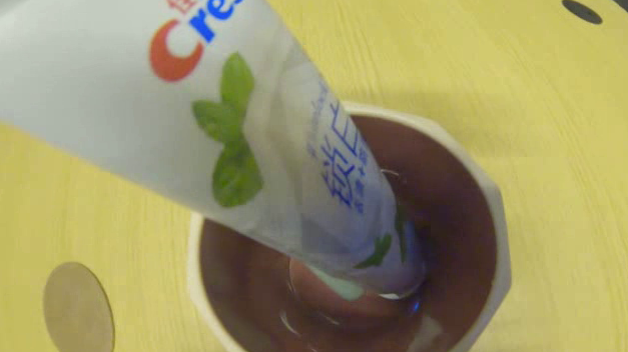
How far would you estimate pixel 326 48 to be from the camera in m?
0.245

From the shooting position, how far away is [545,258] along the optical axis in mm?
158

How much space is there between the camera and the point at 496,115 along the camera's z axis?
0.200m

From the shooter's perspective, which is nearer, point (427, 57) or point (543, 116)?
point (543, 116)

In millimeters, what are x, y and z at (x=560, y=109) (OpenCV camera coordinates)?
(191, -67, 195)

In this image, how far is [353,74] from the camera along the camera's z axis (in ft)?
0.755

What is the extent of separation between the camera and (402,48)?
0.235 meters

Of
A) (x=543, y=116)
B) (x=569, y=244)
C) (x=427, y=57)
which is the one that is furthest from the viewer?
(x=427, y=57)

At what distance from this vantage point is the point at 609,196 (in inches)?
6.39

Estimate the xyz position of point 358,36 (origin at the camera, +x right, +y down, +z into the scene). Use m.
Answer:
(0.033, -0.135, 0.246)

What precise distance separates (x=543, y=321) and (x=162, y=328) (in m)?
0.251

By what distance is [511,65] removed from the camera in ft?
0.709

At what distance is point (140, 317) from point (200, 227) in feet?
0.514

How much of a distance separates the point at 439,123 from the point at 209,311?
18.7 cm

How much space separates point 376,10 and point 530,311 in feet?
0.992

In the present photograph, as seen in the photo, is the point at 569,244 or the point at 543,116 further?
the point at 543,116

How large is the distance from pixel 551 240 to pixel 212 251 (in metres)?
0.196

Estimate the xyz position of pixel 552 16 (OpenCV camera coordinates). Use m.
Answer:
(0.250, -0.213, 0.238)

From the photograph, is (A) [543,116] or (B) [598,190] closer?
(B) [598,190]

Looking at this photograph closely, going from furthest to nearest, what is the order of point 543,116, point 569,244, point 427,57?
1. point 427,57
2. point 543,116
3. point 569,244

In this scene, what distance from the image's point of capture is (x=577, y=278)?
0.483 feet

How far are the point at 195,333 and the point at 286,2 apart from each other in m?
0.333

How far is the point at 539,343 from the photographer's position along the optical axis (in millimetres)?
137
